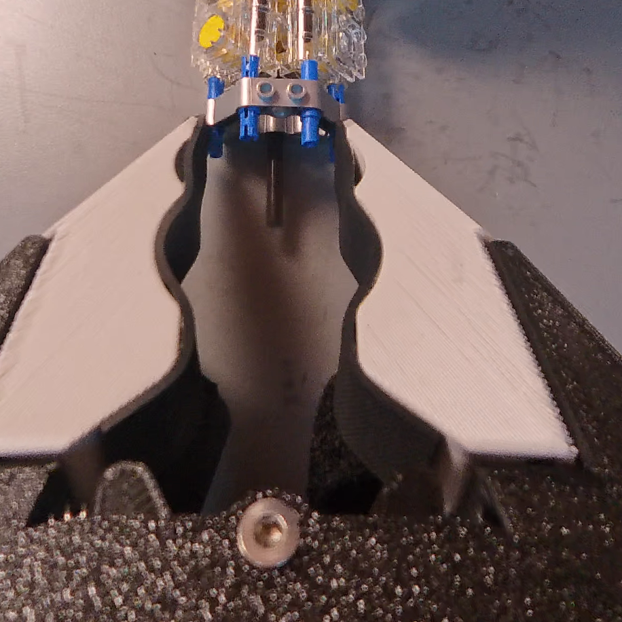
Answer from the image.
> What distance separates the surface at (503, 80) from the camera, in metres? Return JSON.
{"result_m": 0.170}
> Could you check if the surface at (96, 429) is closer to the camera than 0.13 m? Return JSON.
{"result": true}
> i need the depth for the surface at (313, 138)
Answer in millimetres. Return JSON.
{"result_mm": 138}
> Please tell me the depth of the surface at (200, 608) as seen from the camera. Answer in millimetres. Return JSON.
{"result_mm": 54}
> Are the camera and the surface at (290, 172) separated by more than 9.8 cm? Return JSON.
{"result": true}
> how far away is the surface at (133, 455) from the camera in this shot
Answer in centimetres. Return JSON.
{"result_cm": 7.2}
